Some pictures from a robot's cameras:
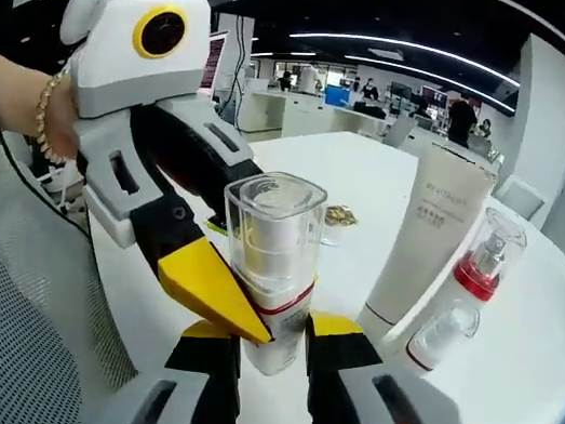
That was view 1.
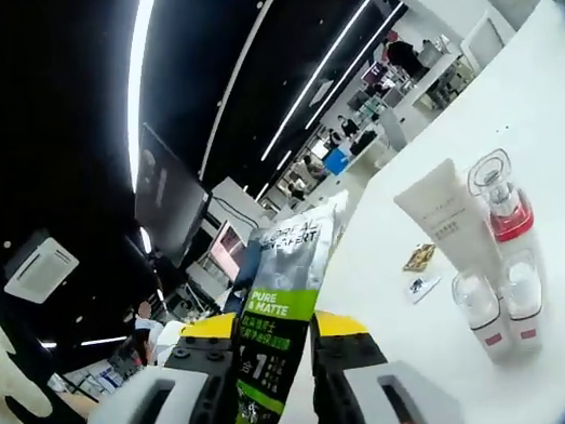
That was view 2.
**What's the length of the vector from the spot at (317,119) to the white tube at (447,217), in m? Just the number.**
5.67

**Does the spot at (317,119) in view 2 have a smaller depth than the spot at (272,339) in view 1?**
no

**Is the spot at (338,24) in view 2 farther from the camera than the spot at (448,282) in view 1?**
yes

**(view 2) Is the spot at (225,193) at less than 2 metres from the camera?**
no

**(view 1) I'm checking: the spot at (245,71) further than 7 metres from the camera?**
no

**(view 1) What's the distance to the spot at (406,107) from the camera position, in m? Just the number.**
4.16

